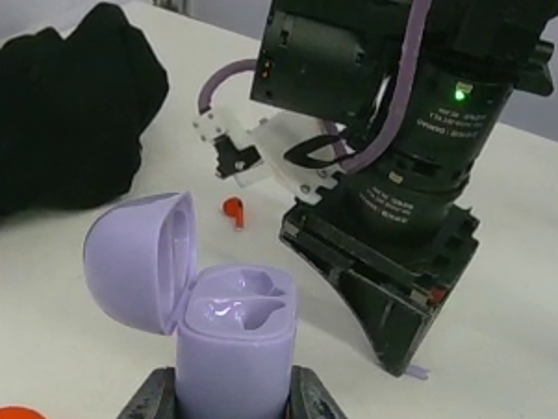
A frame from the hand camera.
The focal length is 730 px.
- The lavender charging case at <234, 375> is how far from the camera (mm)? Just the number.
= 114
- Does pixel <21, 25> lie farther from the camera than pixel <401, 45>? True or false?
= True.
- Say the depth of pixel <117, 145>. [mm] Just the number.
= 549
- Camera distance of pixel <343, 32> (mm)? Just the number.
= 334
